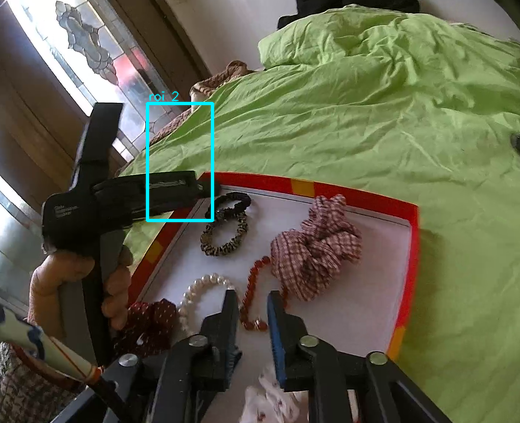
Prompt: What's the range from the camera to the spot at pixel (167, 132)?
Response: 59.2 cm

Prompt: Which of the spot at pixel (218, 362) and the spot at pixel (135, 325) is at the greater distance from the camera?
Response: the spot at pixel (135, 325)

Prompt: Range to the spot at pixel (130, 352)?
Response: 16.3 cm

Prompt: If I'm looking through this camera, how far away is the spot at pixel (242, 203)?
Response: 26.5 cm

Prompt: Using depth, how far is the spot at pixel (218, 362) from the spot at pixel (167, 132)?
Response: 65.0 cm

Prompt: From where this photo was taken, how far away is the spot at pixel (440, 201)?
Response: 19.4 cm

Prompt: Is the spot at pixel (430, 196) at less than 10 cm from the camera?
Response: no

